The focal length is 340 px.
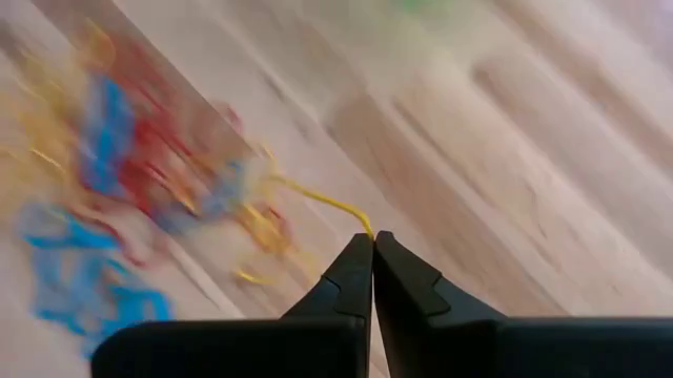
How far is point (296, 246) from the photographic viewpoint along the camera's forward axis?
0.780 ft

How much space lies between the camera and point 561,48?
0.709 ft

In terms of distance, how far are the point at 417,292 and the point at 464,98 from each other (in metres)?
0.187

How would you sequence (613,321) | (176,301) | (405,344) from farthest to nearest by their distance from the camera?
1. (176,301)
2. (405,344)
3. (613,321)

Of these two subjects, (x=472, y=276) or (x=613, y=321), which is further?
(x=472, y=276)

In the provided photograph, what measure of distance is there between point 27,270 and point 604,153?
1.376ft

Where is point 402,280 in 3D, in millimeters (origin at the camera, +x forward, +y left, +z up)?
(72, -13, -19)

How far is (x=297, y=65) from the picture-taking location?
0.766 ft

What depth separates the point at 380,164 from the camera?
0.230m

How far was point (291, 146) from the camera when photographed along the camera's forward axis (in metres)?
0.236

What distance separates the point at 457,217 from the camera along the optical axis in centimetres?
22.6

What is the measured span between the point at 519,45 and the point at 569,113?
54 mm

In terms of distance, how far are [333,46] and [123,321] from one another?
0.252 metres

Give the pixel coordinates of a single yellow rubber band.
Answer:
(320,200)

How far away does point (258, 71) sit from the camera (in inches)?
9.30

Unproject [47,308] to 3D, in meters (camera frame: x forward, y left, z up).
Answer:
(0.258, 0.226, -0.091)

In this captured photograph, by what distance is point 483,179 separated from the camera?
224 mm

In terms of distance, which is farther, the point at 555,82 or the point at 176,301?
the point at 176,301
